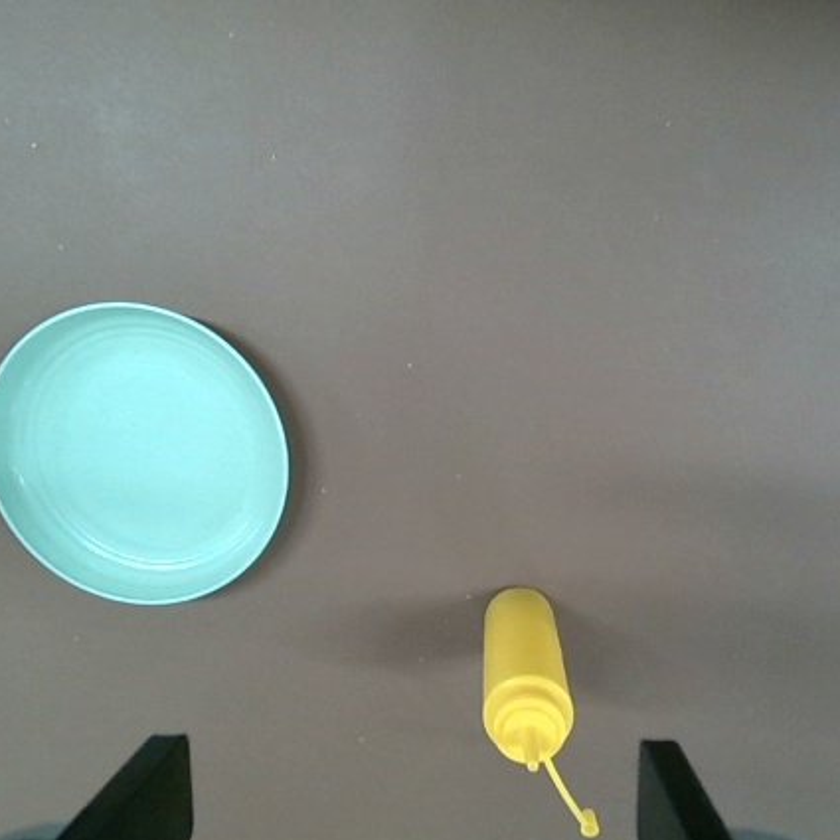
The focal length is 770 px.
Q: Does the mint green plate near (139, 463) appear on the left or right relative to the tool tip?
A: left
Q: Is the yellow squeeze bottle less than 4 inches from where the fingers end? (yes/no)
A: No.
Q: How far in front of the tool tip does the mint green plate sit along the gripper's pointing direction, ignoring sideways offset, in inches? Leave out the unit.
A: 13.9
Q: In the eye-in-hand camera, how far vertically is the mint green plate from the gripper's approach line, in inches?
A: up: 1.1
